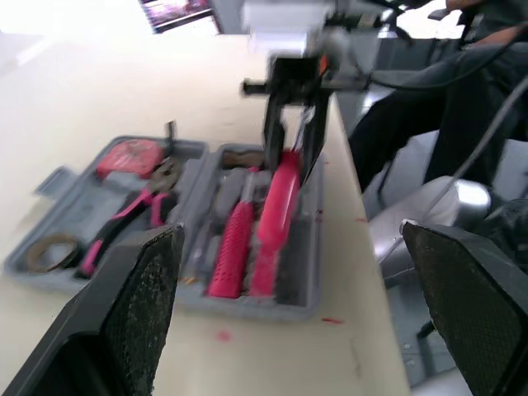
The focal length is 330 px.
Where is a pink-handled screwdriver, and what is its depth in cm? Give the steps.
Pixel: (226, 284)
Opposite edges: (225, 230), (250, 236)
Apparent span = √((250 − 225)² + (236 − 230)²) = 26 px
Actual span ≈ 2.0 cm
Depth = focal length × actual span / apparent span = 330 × 2.0 / 26 = 25.4 cm
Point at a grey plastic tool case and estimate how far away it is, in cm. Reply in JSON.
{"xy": [87, 200], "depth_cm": 31.5}
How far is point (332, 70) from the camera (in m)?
0.231
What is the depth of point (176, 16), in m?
1.006
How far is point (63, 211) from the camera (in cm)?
29.7
